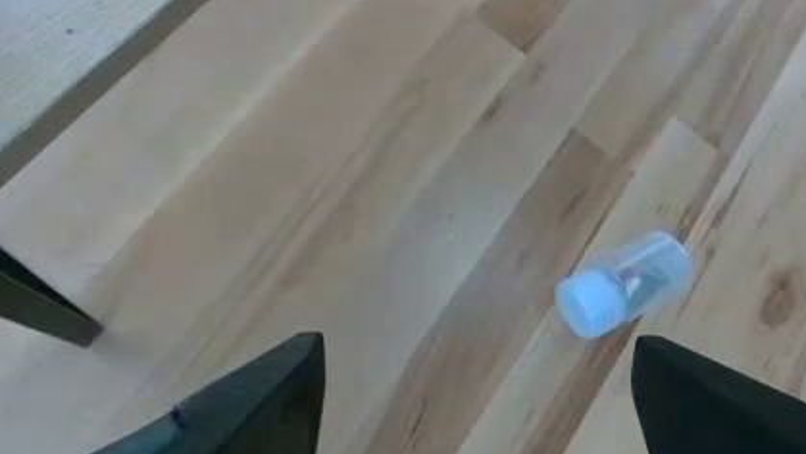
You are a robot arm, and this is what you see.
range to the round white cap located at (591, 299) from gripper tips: 19.7 cm
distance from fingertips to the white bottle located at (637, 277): 21.1 cm
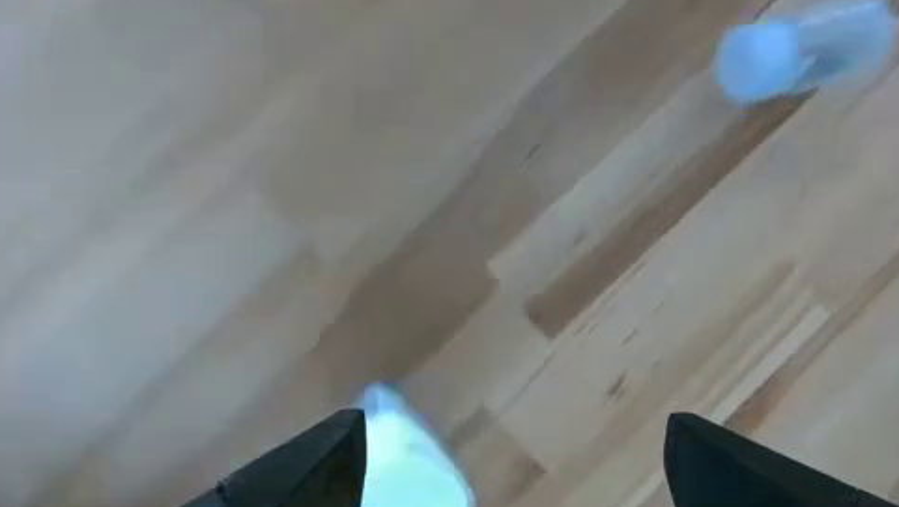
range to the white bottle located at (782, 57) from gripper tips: 22.3 cm
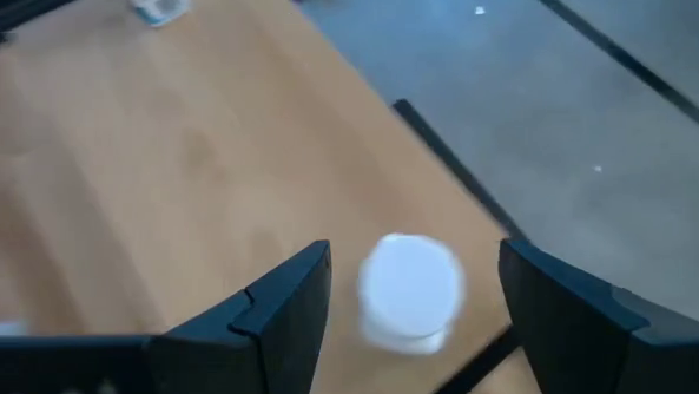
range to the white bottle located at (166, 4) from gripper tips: 30.6 cm
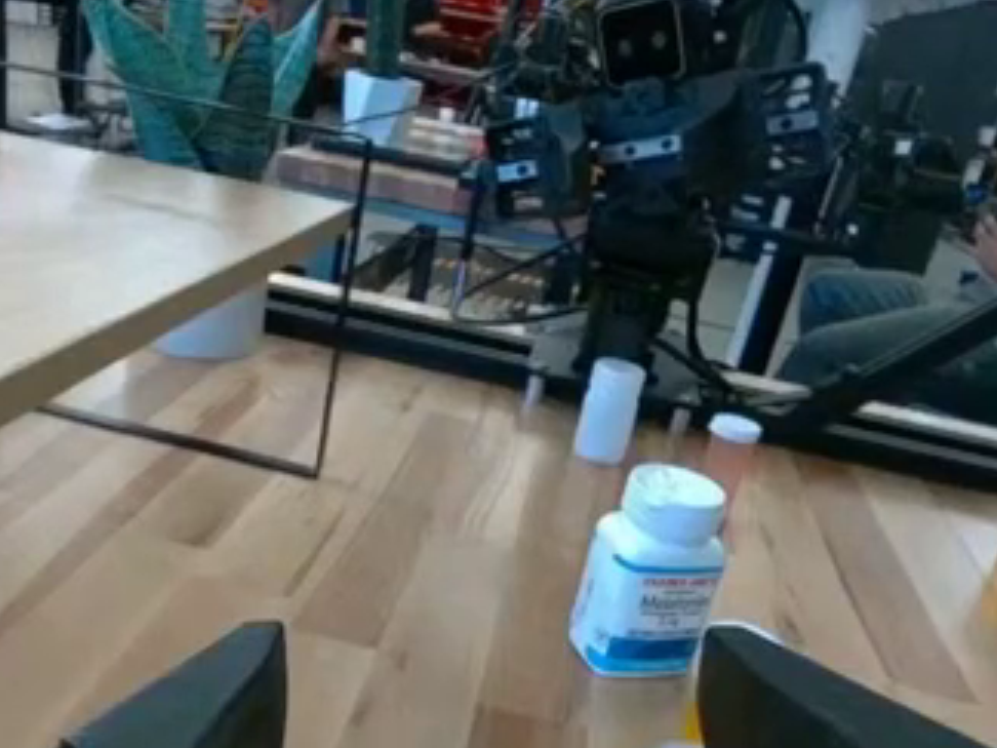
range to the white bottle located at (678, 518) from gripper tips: 11.0 cm
